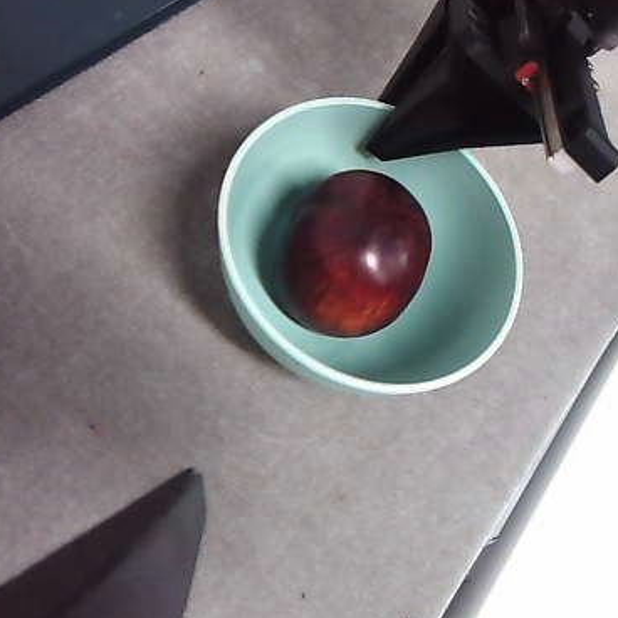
Not the length, the width: how wide is the glossy dark maroon plum, in centimetres? Round it.

5 centimeters

